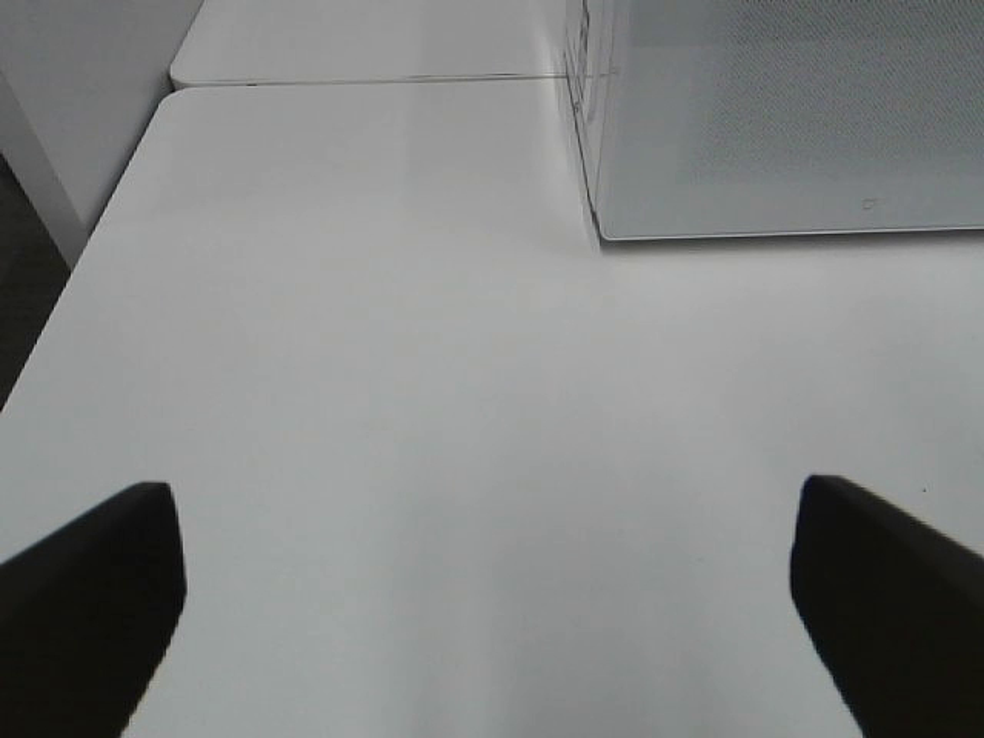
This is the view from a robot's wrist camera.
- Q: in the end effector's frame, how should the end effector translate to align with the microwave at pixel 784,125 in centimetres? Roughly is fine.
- Correction is 17 cm to the right and 3 cm up.
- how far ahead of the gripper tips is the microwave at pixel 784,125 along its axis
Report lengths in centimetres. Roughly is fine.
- The microwave at pixel 784,125: 33 cm.
